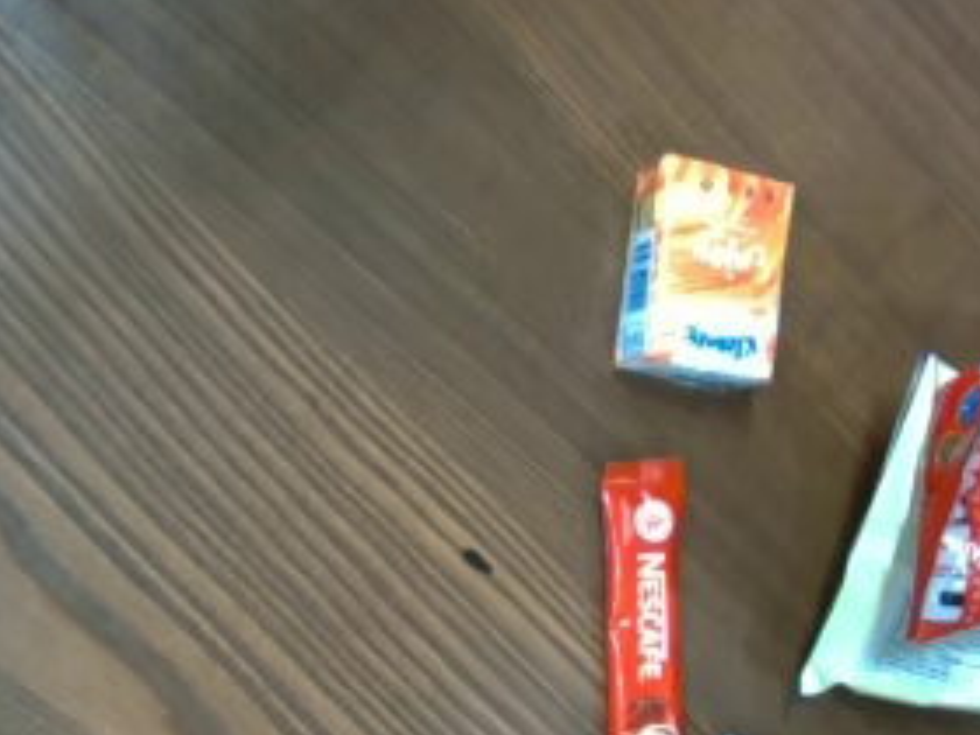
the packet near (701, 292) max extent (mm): 78
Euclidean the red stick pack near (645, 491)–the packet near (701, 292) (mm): 73
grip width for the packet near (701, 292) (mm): 54
